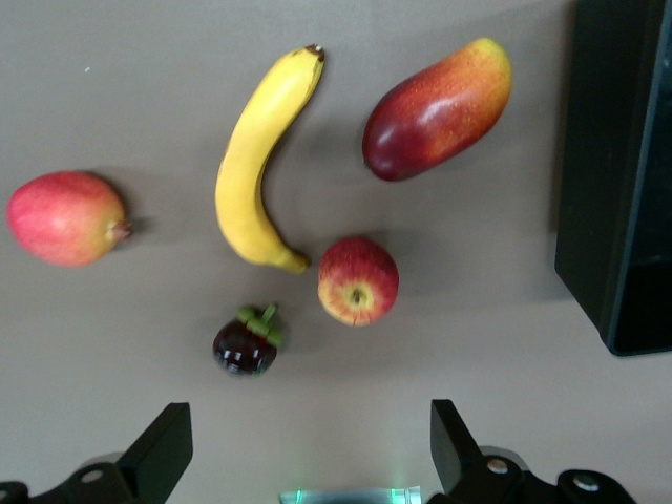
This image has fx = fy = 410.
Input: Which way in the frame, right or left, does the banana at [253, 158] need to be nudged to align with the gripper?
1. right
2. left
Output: 1
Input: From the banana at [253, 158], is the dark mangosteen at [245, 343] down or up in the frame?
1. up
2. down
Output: 2
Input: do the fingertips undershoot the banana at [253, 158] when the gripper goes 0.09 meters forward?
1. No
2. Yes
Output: 2
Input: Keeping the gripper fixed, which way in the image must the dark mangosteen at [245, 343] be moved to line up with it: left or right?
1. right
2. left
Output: 1
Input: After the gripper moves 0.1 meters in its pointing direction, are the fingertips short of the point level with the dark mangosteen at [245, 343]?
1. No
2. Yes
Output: 2
